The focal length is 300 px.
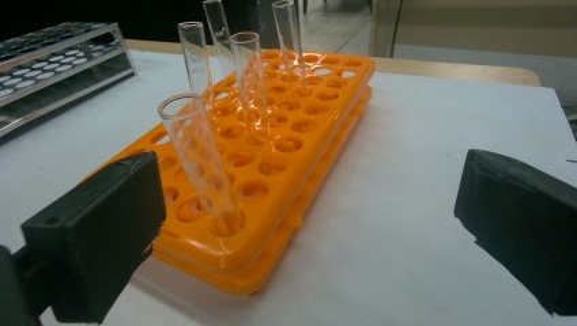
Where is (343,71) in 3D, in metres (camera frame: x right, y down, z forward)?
(0.051, -0.085, 0.273)

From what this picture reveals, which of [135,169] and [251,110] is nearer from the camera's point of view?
[135,169]

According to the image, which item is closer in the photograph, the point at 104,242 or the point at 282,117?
the point at 104,242

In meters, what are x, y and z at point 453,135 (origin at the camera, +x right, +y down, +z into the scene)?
(0.147, -0.025, 0.261)

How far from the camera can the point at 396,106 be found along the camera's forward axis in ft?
1.009

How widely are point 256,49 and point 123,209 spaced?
0.141m

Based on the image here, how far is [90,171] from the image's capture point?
0.268 metres

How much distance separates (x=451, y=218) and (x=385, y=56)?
1476 mm

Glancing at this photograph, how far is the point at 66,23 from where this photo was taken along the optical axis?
0.416 metres

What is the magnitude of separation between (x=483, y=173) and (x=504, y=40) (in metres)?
1.528

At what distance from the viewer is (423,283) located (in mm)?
162

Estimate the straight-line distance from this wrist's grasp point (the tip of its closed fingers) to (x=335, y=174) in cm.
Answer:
12.8

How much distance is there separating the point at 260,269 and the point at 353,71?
7.65 inches

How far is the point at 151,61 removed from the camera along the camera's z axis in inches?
18.94

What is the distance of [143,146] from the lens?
20.3 centimetres

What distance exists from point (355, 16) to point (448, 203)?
334.8 cm

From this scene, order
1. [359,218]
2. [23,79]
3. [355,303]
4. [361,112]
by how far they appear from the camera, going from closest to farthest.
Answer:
[355,303], [359,218], [361,112], [23,79]

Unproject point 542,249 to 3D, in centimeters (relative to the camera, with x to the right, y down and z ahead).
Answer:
(5.4, 1.9, 6.3)

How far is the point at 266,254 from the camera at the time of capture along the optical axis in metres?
0.159

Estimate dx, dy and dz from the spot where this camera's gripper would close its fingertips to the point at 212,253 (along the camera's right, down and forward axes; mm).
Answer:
(-42, 34, 19)

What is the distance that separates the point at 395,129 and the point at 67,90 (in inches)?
15.34

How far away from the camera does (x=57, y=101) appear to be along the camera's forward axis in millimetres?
354

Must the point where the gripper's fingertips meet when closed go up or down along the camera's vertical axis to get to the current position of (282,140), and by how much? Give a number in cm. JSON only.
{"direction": "up", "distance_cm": 2.1}

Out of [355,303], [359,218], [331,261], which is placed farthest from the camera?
[359,218]

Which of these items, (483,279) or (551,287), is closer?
(551,287)

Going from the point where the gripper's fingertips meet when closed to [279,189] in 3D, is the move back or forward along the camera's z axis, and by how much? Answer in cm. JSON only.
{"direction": "forward", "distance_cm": 4.6}

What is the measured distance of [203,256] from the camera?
133mm
